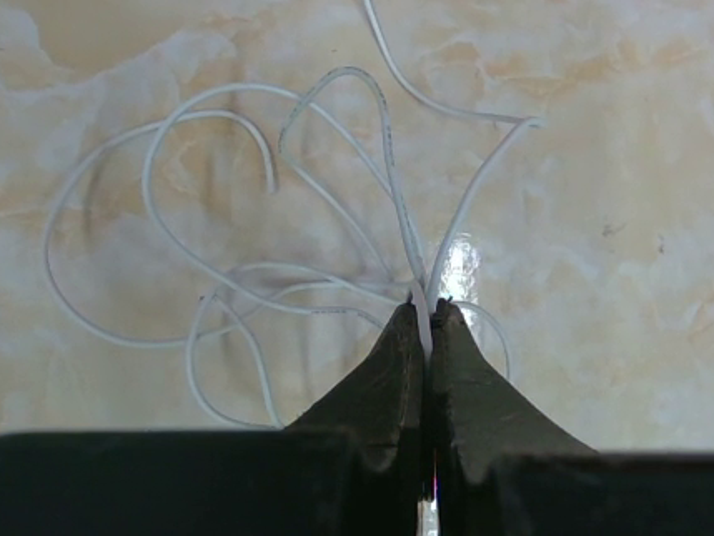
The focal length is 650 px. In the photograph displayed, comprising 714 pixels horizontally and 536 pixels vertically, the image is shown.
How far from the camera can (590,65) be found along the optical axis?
21.1 cm

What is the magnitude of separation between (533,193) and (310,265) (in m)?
0.076

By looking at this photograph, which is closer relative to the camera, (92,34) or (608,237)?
(92,34)

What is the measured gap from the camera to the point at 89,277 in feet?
0.583

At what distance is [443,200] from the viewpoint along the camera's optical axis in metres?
0.200

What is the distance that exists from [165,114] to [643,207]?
0.158 m

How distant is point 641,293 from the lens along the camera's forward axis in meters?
0.219

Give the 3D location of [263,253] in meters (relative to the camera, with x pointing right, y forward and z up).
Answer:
(-0.026, 0.188, 0.004)

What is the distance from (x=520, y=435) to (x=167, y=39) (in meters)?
0.149

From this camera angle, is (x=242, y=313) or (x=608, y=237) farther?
(x=608, y=237)

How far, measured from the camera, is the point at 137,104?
0.586 feet

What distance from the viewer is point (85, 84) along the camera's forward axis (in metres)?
0.175

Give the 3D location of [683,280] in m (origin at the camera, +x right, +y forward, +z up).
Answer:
(0.117, 0.223, -0.005)

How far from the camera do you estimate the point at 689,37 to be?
22.0cm

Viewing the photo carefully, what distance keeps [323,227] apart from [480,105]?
6.3cm

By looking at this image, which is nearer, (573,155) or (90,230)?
(90,230)

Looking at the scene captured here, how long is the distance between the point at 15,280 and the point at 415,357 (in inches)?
4.56

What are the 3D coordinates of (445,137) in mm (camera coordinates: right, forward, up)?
(28, 199, 41)

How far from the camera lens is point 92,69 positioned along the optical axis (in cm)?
17.6

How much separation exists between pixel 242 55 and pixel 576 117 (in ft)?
0.359

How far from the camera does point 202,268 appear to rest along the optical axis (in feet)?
0.603
